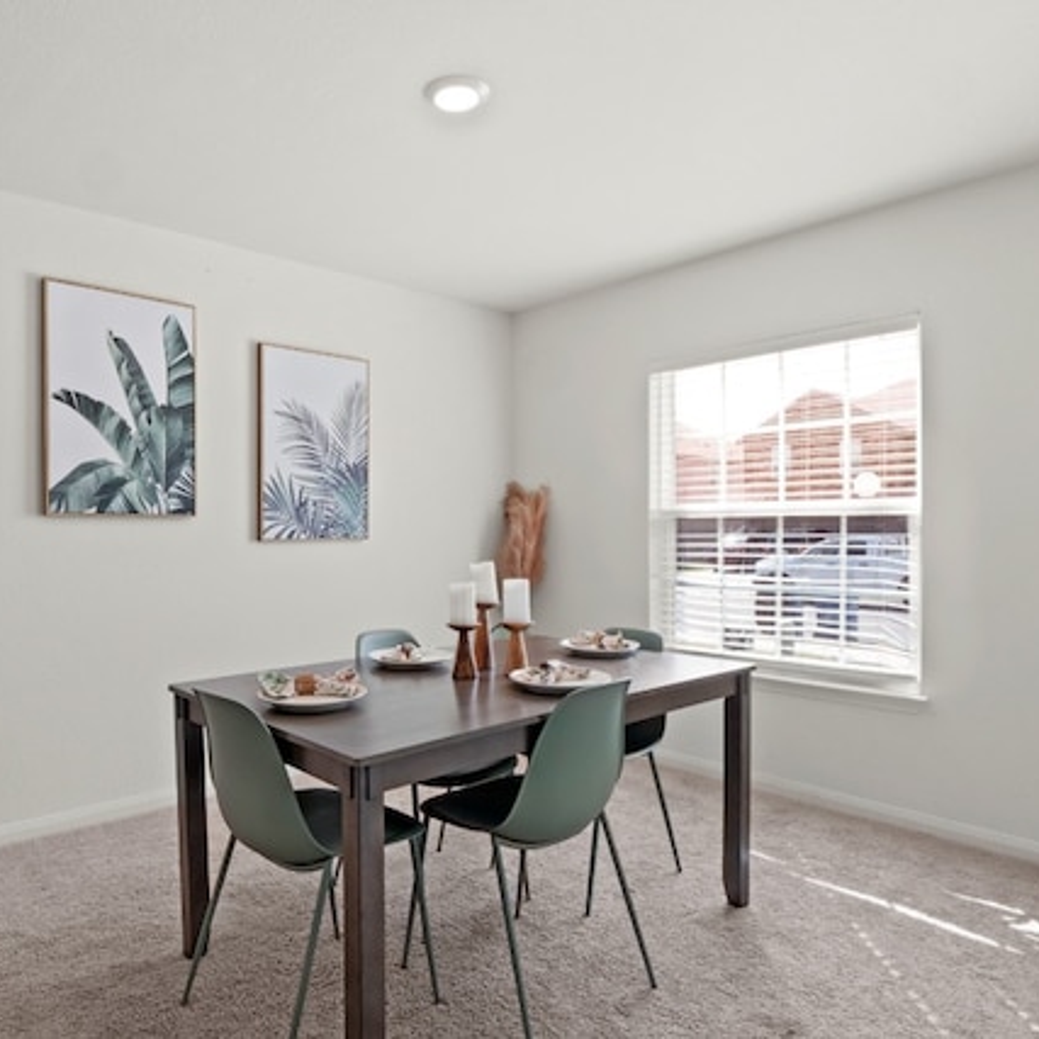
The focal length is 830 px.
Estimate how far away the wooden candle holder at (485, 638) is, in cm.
263.5
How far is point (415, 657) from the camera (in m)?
2.68
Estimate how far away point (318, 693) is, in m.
2.14
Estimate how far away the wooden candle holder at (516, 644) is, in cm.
259.8
